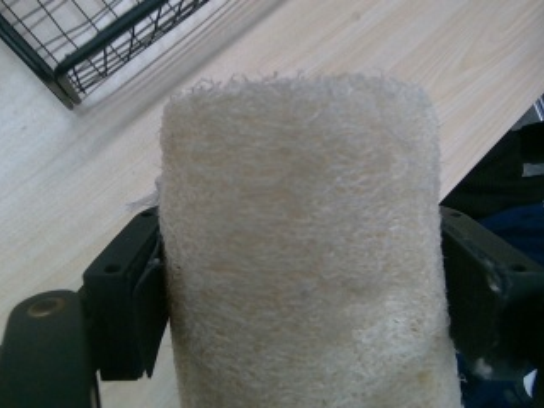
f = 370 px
Input: the depth at the point at (x=16, y=162)? Give it in centimeters. Format: JSON
Output: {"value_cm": 17.8}
Input: What depth does the camera see the point at (x=189, y=328) at? Give it in centimeters. Format: JSON
Output: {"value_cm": 7.4}
Input: How far is the point at (x=504, y=85) beyond the point at (x=475, y=364) as seen from the camera? Give it in centimeters. Format: JSON
Output: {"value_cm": 23.4}
